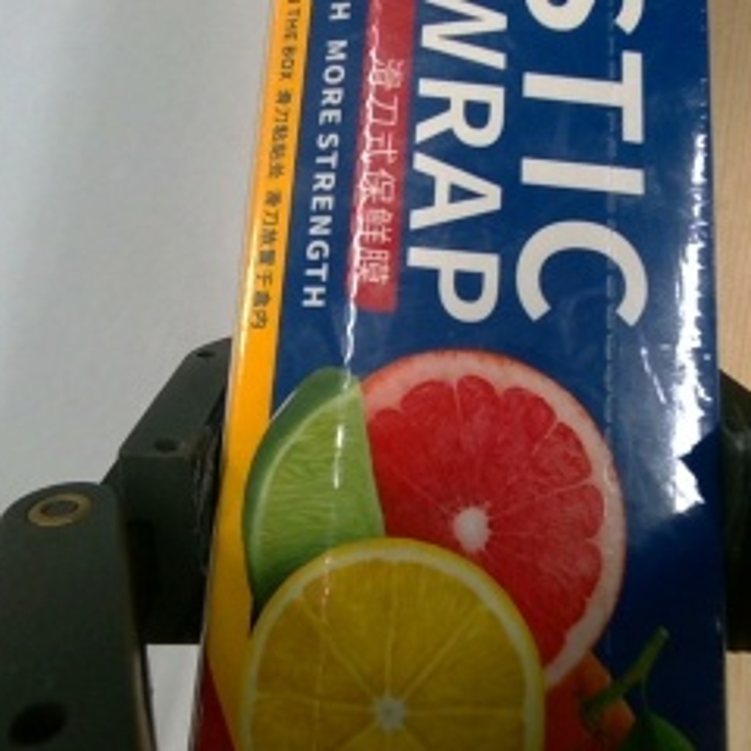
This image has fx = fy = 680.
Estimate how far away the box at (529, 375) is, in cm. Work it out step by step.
True span: about 5.5 cm
Edge pixels: (233, 375), (715, 375)
Span in pixels = 715 - 233 = 482 px
Depth = focal length * true span / span in pixels = 680 * 5.5 / 482 = 7.8 cm
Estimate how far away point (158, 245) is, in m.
0.181
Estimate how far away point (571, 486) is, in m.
0.074
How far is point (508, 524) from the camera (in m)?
0.073
